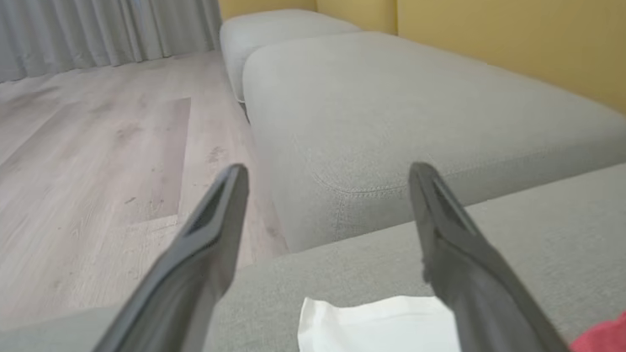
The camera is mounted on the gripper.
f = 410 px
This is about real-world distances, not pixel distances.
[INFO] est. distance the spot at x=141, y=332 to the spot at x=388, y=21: 167.7 cm
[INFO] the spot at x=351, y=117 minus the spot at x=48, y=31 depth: -238.7 cm
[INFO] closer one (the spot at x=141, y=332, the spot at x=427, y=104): the spot at x=141, y=332
